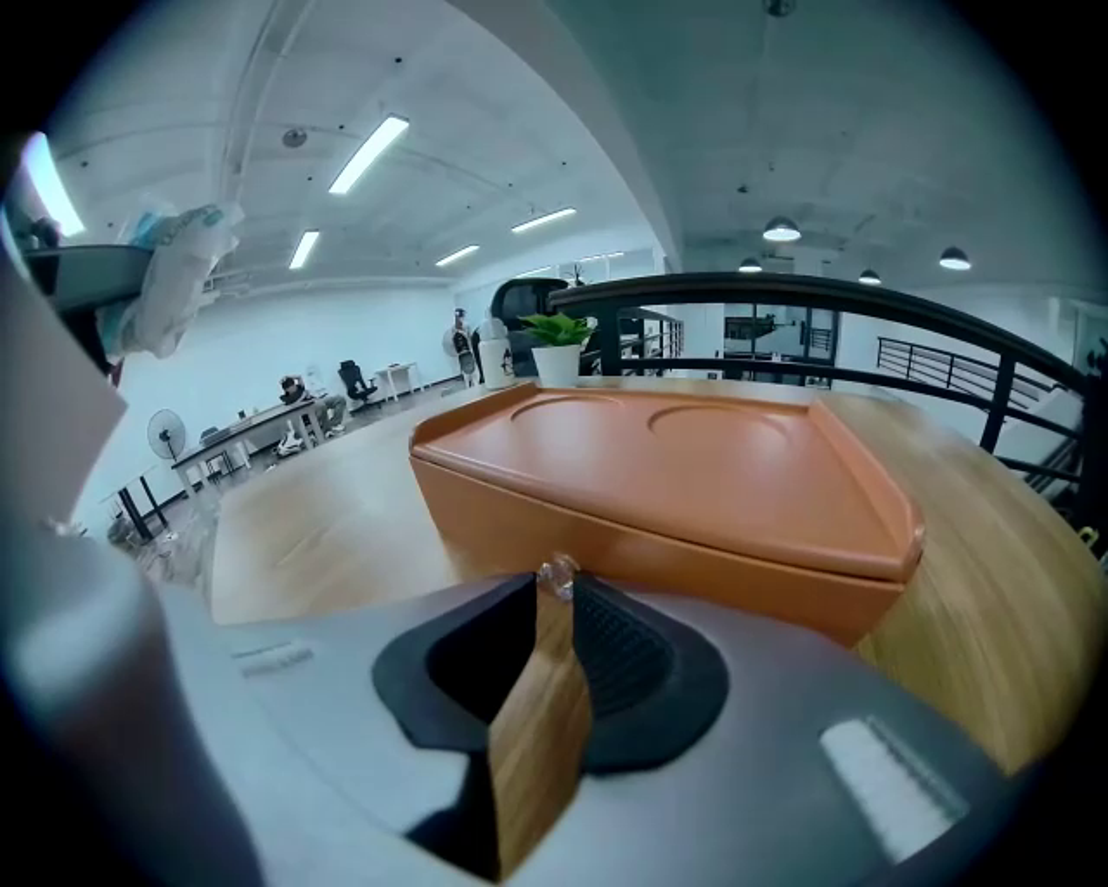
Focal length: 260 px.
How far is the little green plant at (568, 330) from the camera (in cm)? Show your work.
Physical size ≈ 13.7 cm
Opposite edges: (528, 330), (591, 330)
Size in the image = 591 − 528 = 63 px
Depth = focal length × physical size ÷ size in the image = 260 × 13.7 ÷ 63 = 56.5 cm
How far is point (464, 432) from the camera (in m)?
0.169
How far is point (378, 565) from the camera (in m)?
0.157
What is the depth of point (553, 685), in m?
0.091
